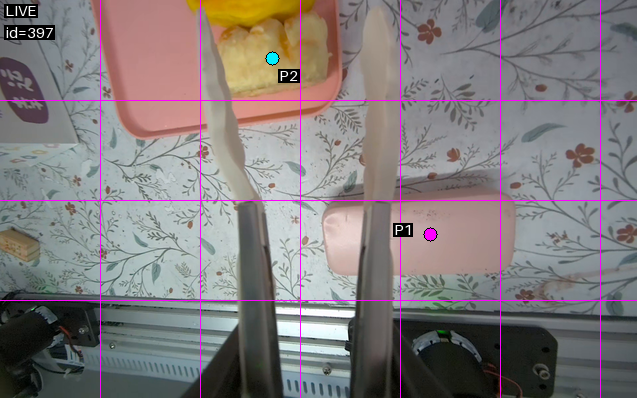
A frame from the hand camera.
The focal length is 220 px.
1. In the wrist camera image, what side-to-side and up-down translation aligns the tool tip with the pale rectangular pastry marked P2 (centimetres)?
3.1 centimeters left / 9.7 centimeters up
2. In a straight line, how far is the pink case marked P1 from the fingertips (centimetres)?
~14.5 centimeters
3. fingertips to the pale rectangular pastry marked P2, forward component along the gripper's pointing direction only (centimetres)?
~13.4 centimeters
